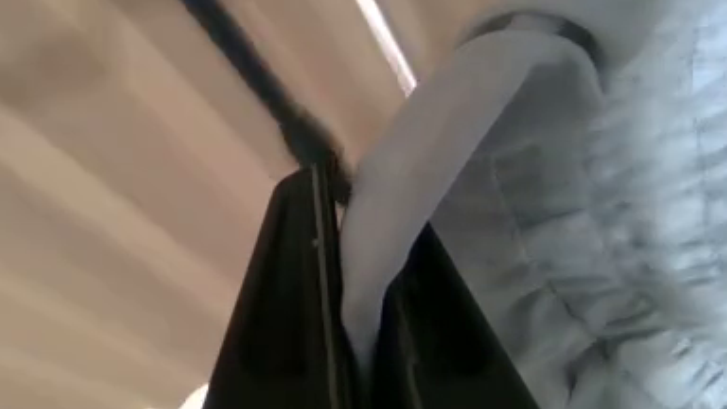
Operator: If I drew a straight line from the spot at pixel 110,48 to the spot at pixel 294,27, how long would it be?
[1] 90 mm [2] 45 mm [3] 23 mm [4] 178 mm
Robot: [4]
Operator: What distance is the spot at pixel 362,36 from the camera at?
[1] 201 mm [2] 357 mm [3] 635 mm
Robot: [3]
Operator: Depth reading at the spot at pixel 78,61?
[1] 2970 mm [2] 577 mm [3] 996 mm [4] 1720 mm
Robot: [2]
